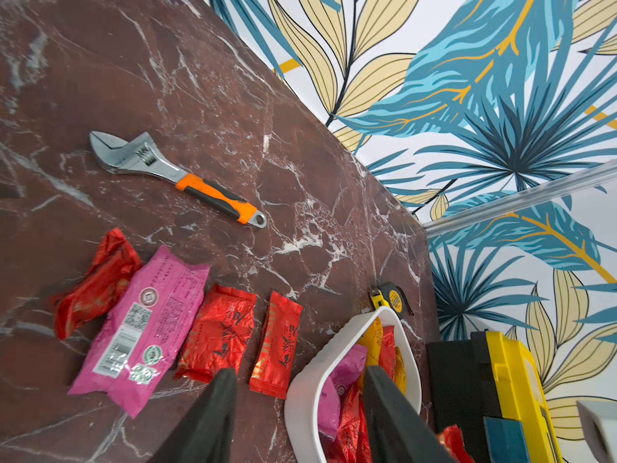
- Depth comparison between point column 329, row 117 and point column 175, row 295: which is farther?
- point column 329, row 117
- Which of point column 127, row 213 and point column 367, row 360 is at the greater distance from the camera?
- point column 367, row 360
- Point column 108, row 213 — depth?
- 233 mm
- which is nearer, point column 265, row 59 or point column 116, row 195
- point column 116, row 195
